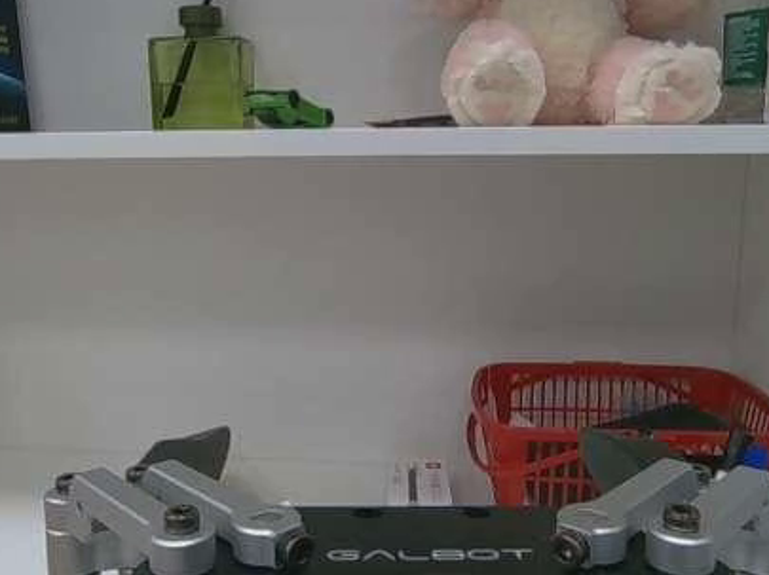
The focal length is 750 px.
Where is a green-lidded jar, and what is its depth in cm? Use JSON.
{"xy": [209, 88], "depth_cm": 70.2}
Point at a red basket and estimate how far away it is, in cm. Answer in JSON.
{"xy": [547, 469], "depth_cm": 58.6}
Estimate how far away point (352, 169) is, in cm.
54.9
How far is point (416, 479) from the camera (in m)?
0.702
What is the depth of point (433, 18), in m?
0.706
